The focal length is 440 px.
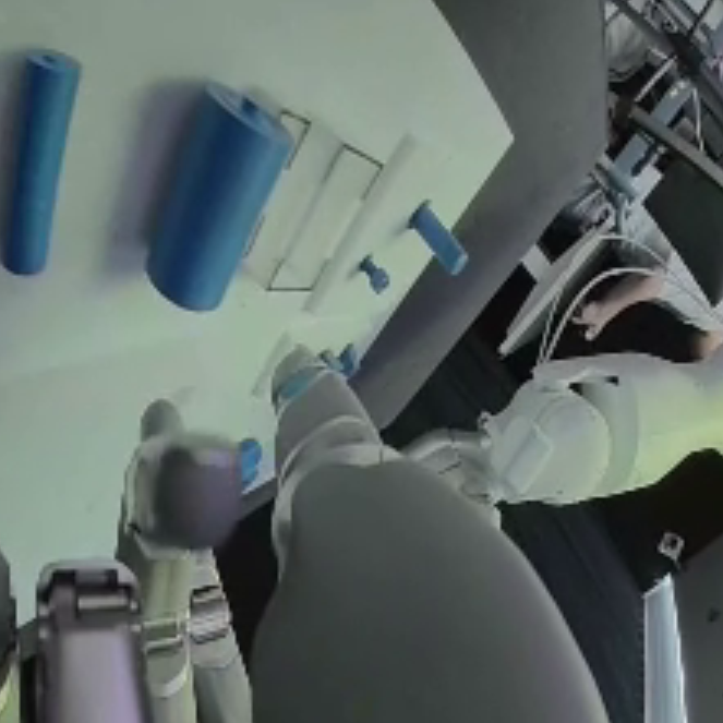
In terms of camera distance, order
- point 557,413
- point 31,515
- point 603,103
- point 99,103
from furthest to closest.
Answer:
point 603,103
point 557,413
point 31,515
point 99,103

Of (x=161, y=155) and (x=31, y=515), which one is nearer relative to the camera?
(x=161, y=155)

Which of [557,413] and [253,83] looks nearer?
[253,83]

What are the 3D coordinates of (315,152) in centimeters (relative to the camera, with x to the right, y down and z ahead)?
(-1.6, -7.0, 18.1)

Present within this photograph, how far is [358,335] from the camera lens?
0.396m

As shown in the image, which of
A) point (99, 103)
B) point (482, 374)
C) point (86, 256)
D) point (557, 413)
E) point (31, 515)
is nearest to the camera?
point (99, 103)

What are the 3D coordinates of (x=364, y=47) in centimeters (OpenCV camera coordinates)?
(0.6, -11.0, 18.3)

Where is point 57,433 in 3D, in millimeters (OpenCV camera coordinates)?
(-143, 20, 175)

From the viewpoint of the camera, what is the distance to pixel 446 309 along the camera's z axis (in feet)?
2.059

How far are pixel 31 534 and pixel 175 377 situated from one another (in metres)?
0.115

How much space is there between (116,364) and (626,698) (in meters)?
2.514

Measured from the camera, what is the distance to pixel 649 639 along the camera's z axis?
7.413 feet

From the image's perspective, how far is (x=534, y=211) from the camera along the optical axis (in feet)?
2.011

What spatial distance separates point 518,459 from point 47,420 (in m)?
0.362

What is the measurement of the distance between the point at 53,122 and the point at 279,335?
0.672 feet

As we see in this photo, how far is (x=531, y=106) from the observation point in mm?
364

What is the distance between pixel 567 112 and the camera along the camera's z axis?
44.0cm

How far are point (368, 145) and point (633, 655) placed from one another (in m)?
2.756

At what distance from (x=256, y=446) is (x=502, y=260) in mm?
455

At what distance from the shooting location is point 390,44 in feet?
0.636

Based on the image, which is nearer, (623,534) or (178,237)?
(178,237)

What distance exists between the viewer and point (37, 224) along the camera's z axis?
0.102 meters

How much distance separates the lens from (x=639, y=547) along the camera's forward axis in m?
2.542
